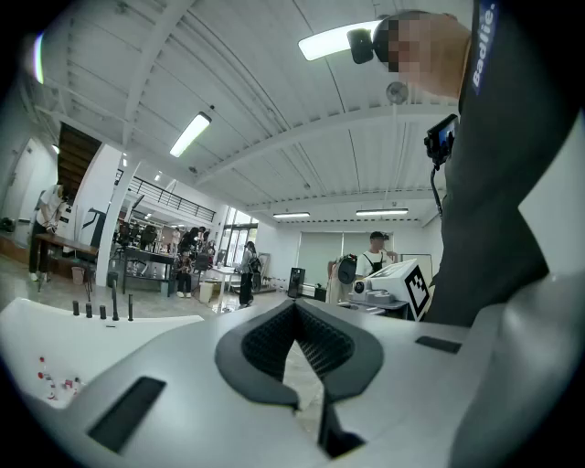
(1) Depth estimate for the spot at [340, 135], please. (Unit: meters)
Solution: 1.600 meters.
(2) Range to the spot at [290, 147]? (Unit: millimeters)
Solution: 1969 millimeters.
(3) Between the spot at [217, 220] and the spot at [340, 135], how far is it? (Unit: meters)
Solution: 6.123 meters.
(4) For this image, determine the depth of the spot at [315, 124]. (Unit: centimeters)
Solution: 144.1 centimeters.
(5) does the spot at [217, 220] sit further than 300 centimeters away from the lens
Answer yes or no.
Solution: Yes.
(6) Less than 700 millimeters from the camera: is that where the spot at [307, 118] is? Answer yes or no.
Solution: No.
